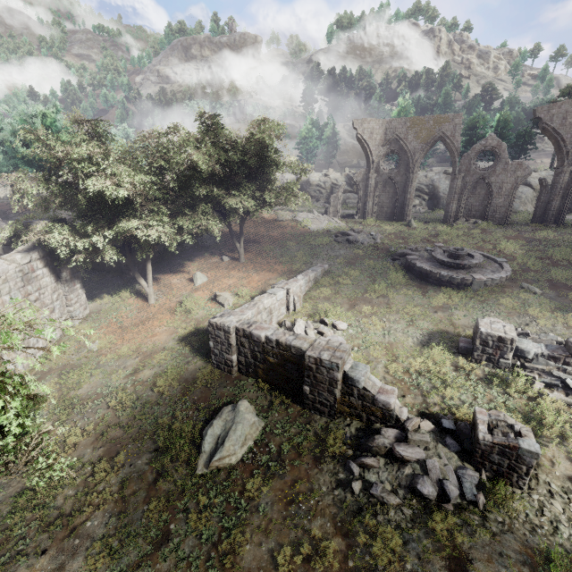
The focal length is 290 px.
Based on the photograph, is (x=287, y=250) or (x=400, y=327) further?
(x=287, y=250)

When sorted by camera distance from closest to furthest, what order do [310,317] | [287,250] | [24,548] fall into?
[24,548], [310,317], [287,250]

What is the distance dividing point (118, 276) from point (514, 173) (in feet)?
112

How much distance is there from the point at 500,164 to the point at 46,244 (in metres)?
34.2

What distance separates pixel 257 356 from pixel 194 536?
5737 mm

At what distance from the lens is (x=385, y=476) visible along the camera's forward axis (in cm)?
816

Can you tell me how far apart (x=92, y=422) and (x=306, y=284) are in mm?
12387

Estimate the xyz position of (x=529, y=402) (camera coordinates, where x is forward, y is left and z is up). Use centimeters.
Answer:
(1022, -870, -417)

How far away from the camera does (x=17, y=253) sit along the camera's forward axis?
520 inches

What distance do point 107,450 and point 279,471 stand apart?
19.5 ft

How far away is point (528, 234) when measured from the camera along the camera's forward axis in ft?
77.6

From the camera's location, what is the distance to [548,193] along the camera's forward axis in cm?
2509

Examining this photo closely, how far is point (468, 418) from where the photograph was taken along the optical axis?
9914 millimetres

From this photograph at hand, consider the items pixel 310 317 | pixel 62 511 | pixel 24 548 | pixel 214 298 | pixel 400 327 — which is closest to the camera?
pixel 24 548

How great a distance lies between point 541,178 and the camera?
25.0 metres

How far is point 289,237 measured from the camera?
2666 centimetres

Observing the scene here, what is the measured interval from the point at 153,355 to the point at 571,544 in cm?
1526

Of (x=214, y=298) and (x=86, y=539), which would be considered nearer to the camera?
(x=86, y=539)

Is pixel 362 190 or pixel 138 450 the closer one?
pixel 138 450

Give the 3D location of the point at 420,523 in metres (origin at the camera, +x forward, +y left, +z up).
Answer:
(7.11, -3.34, -5.90)

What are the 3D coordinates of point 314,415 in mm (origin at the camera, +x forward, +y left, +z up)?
(10609, -1044, -4791)

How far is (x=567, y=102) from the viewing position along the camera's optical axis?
74.7ft

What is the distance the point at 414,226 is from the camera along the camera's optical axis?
27828 millimetres
